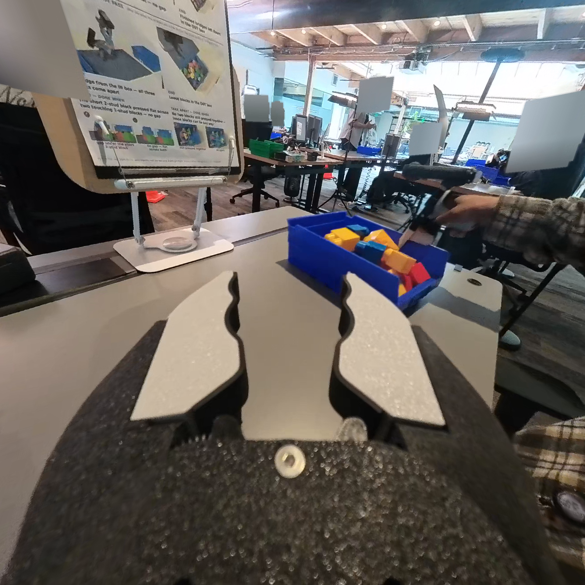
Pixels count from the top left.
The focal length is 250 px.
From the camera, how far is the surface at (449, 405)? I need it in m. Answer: 0.065
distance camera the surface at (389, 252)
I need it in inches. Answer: 19.5
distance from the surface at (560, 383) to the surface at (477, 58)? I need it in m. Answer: 7.244
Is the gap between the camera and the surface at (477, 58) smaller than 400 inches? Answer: yes
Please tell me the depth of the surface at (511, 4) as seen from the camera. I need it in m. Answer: 2.711
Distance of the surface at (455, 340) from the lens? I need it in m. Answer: 0.435
